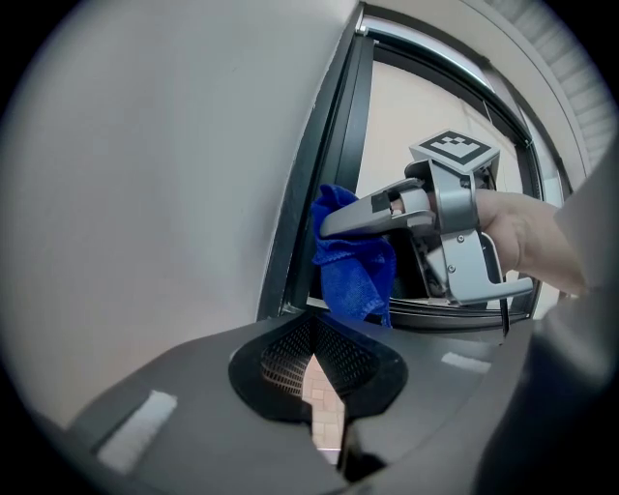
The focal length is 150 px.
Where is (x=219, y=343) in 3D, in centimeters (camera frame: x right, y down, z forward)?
(-4.6, 4.9, 5.7)

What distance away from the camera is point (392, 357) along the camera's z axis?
0.050 m

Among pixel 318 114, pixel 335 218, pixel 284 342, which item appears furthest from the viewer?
pixel 318 114

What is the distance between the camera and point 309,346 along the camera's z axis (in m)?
0.099

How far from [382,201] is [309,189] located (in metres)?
0.117

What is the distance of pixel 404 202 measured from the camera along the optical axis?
11.0 cm

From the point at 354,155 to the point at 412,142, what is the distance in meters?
0.232

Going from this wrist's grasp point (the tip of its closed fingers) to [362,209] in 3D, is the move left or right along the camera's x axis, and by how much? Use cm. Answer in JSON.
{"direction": "right", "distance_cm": 3.8}

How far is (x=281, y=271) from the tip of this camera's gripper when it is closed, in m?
0.109

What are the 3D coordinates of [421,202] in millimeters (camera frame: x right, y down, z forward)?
(91, -35, 103)

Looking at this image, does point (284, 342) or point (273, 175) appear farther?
point (273, 175)

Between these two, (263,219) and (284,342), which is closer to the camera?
(284,342)

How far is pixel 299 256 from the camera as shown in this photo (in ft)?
0.743

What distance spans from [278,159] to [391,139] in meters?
0.304

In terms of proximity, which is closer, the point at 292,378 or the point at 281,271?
the point at 292,378

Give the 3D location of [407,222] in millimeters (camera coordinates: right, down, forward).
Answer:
(81, -18, 111)

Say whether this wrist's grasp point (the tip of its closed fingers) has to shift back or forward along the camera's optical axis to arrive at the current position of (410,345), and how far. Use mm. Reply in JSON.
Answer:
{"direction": "back", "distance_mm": 57}

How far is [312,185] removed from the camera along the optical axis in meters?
0.212

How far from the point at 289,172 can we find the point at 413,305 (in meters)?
0.313

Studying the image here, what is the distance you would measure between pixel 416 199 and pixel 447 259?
2.17 inches

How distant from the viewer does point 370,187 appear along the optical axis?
0.950ft

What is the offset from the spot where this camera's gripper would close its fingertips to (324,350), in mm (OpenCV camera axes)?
(1, 24, -18)

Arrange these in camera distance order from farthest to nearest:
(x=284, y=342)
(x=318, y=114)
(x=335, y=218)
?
1. (x=318, y=114)
2. (x=335, y=218)
3. (x=284, y=342)

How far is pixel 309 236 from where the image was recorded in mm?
225

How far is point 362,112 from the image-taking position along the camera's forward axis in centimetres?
19.8

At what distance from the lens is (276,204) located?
0.628ft

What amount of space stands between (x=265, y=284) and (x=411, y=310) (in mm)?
258
